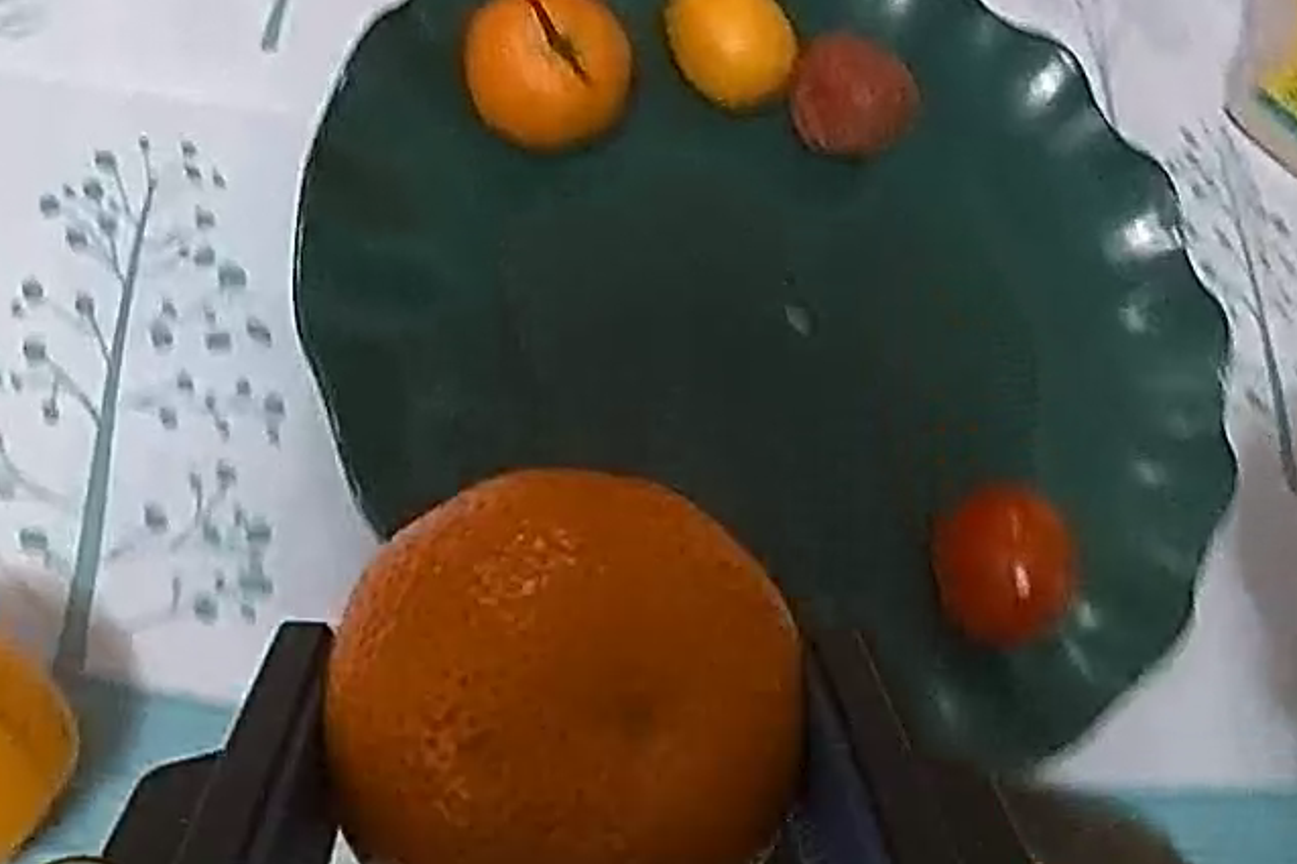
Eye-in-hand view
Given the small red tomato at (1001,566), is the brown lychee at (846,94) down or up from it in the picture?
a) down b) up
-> b)
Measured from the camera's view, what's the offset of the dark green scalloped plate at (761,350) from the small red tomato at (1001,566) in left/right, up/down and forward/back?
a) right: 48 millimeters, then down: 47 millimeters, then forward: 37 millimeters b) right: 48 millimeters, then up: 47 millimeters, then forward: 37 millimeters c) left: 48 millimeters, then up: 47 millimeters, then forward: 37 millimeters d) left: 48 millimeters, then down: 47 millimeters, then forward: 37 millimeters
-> c)
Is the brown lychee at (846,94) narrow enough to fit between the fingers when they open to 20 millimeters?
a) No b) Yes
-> a)
